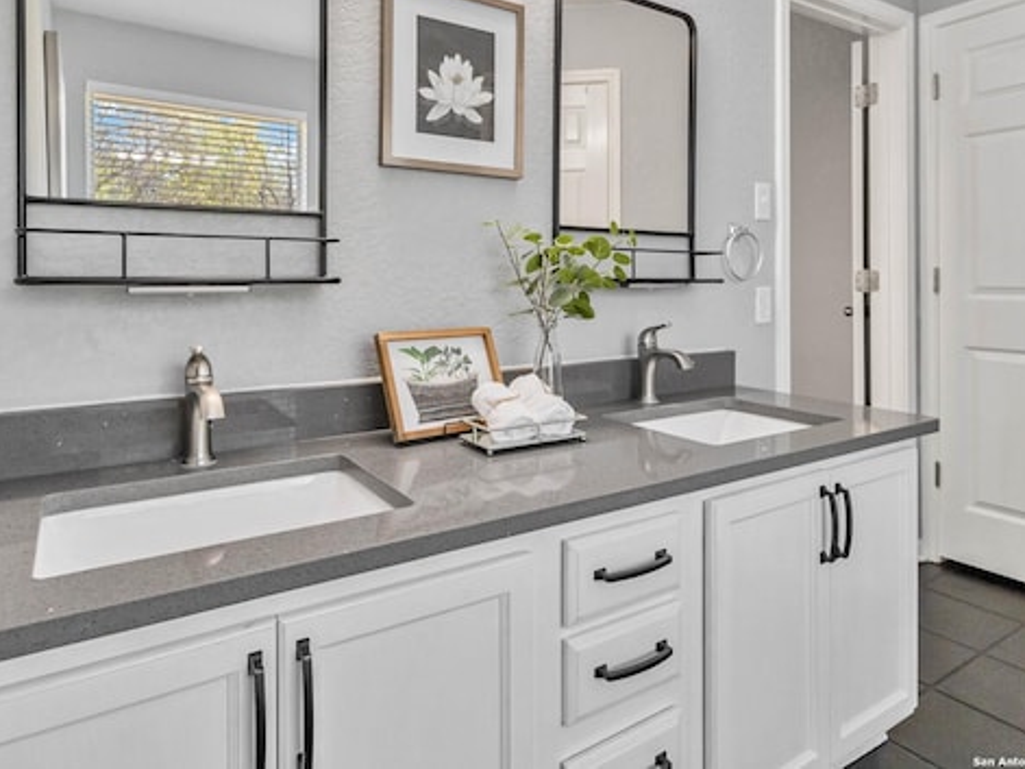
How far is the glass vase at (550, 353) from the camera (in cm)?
166.7
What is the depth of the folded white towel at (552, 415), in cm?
144.6
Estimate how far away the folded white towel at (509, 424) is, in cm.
140.0
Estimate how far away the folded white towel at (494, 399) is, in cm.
145.7
